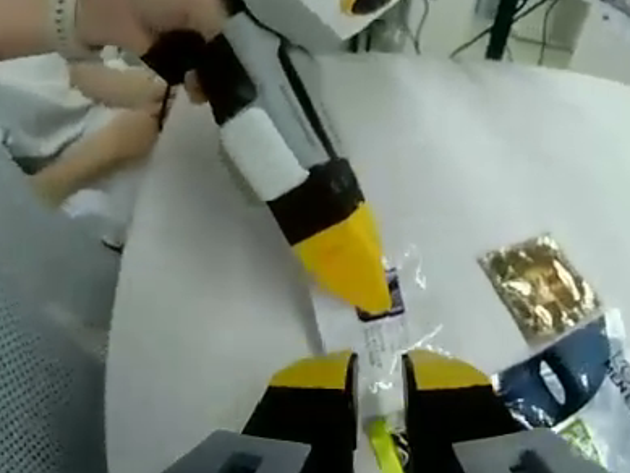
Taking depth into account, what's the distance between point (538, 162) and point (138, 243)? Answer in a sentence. From point (538, 162) to point (138, 243) it is 30.9 cm.
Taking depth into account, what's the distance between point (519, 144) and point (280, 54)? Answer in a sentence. From point (519, 144) to point (280, 54) it is 23.0 cm.
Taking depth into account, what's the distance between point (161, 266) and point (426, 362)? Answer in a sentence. From point (161, 266) to point (426, 362) it is 15.4 cm.
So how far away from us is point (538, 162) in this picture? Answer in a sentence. The camera's distance to point (538, 162) comes out to 24.0 cm.
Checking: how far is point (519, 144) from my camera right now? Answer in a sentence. The photo places point (519, 144) at a depth of 25.6 cm.
